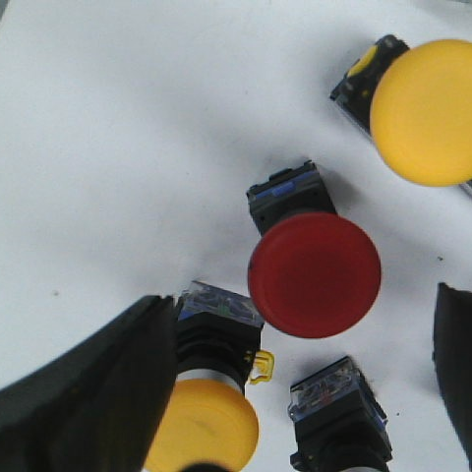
Prompt: If a robot used the yellow button @ [442, 118]'s position as its estimate of where the red button @ [314, 277] is, which way would that estimate be off in the image, left or right?
Response: right

Prompt: In a Cartesian frame with y pointing up over the image, would subtracting the y of the yellow button @ [442, 118] from the y of the red button @ [314, 277] give a negative or positive number?
Response: negative

Prompt: If a zoomed-in crop is centered on the yellow button @ [442, 118] and I want it on the red button @ [314, 277] instead, which way do I slide the crop, left or right?
Response: left

Prompt: If paint floods the photo upward from the bottom, does the red button @ [314, 277] stay clear of it longer than the yellow button @ [442, 118]?
Response: no

